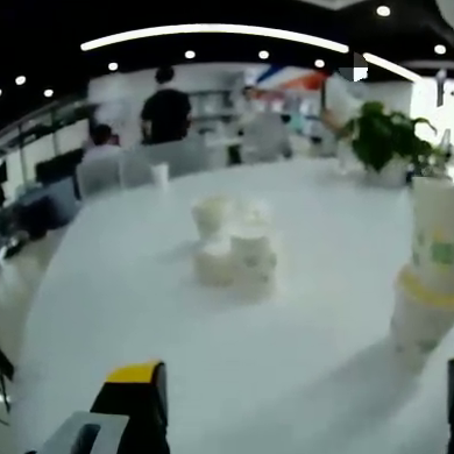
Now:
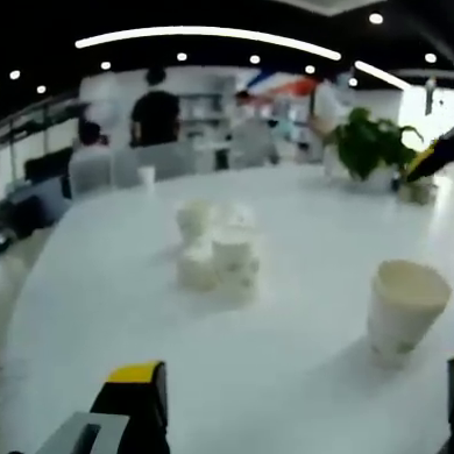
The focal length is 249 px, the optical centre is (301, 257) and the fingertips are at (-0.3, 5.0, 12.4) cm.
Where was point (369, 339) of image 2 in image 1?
[393, 338]
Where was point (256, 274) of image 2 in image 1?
[274, 269]
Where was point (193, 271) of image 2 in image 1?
[210, 268]
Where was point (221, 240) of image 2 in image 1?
[239, 235]
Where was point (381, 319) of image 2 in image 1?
[405, 318]
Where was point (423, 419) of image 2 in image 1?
[431, 421]
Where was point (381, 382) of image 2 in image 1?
[402, 383]
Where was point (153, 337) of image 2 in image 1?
[167, 334]
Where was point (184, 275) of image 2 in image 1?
[201, 271]
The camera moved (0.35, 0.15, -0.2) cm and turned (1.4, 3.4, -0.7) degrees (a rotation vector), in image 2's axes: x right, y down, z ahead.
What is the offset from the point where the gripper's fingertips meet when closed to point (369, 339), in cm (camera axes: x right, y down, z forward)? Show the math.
Same point in image 1: (393, 338)
Lens distortion: too large to triangulate
Estimated depth ≈ 25.0 cm
Right of the camera ≈ 7.3 cm
Down from the camera ≈ 8.8 cm
From the fingertips = (right, down, depth) - fingertips = (7.3, 8.8, 25.0) - (-0.3, 5.0, 12.4) = (7.6, 3.8, 12.6) cm
Between the fingers? no
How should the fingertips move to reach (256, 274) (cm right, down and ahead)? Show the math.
Same point in image 1: (274, 269)
Lens distortion: small
Corrected for the turn = (274, 269) rotated by (-1.4, -3.4, 0.7) degrees = (259, 275)
Disparity in x = 259 - 256 = 3 px, too small to triangulate
Estimated depth ≈ 29.3 cm
Right of the camera = (x - centre x) · depth / focal length = (256 - 301) · 29.3 / 249 = -5.3 cm
Down from the camera = (y - centre y) · depth / focal length = (274 - 257) · 29.3 / 249 = 2.0 cm
From the fingertips = (right, down, depth) - fingertips = (-5.3, 2.0, 29.3) - (-0.3, 5.0, 12.4) = (-5.0, -3.0, 16.9) cm
Between the fingers? no
